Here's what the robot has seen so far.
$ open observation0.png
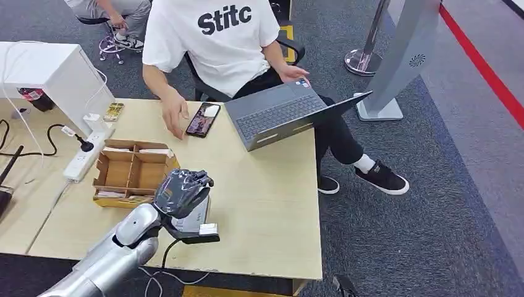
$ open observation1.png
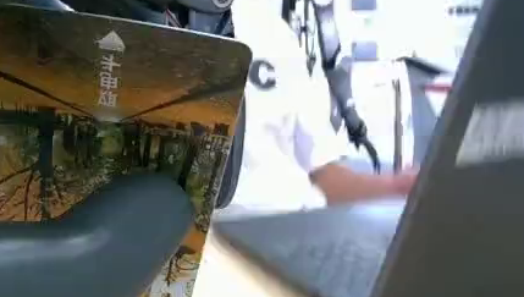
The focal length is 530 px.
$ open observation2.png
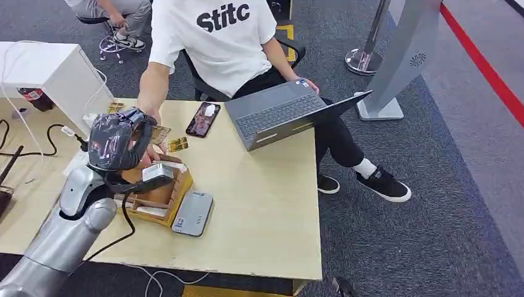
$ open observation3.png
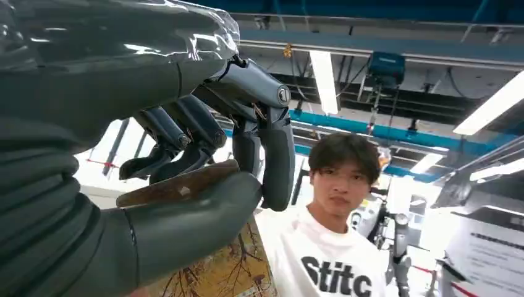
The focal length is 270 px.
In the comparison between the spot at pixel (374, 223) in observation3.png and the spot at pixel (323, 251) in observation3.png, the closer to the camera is the spot at pixel (323, 251) in observation3.png.
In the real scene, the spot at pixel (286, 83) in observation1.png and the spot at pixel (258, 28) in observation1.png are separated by 0.109m, point to point.
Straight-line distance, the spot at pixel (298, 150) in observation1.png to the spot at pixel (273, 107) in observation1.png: 0.081m.
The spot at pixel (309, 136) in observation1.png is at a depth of 0.882m.
